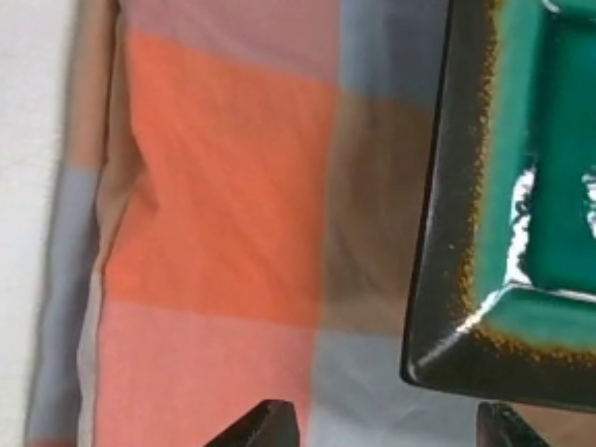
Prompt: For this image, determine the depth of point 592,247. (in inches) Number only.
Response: 12.4

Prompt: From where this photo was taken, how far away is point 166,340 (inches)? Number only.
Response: 12.5

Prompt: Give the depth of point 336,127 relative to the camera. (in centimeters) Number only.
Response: 35.4

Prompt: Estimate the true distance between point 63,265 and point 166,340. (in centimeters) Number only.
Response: 4.7

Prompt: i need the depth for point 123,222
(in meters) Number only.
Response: 0.314

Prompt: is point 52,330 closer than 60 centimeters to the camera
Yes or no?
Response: Yes

